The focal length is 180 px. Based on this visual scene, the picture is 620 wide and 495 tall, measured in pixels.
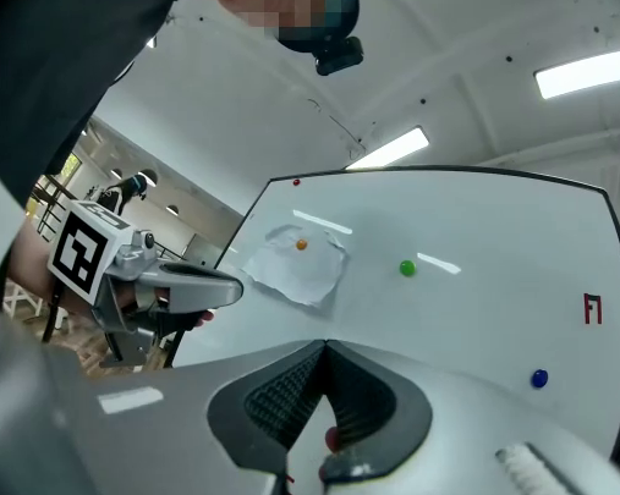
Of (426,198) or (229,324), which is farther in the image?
(229,324)

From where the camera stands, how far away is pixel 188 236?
19.690 ft

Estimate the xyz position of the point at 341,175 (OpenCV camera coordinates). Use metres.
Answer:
(0.106, -0.248, 0.599)

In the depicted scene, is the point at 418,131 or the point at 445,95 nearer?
the point at 418,131

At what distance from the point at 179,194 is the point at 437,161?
7013 millimetres

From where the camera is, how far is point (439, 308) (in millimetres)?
270

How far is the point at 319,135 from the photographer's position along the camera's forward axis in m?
2.046

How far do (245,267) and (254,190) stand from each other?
2.772 meters

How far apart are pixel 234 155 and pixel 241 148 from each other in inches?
6.86

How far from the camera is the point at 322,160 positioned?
239.5 cm

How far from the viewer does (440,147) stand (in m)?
1.971

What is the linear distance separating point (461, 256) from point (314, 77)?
2839mm

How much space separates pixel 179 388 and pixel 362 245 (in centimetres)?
41.3

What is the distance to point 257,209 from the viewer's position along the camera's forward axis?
76.1cm

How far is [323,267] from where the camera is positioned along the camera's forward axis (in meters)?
0.439

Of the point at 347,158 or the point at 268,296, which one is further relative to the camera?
the point at 347,158

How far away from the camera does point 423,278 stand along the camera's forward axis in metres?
0.311

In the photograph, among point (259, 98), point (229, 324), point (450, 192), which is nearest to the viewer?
point (450, 192)

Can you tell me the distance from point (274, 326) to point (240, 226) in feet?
1.584

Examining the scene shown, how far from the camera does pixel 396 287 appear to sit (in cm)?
33.0

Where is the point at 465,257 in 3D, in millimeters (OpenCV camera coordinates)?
(297, 19, 284)

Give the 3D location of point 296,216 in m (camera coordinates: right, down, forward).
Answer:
(-0.045, -0.100, 0.601)

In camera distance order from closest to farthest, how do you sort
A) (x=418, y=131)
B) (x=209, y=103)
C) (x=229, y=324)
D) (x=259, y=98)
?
(x=229, y=324), (x=418, y=131), (x=259, y=98), (x=209, y=103)
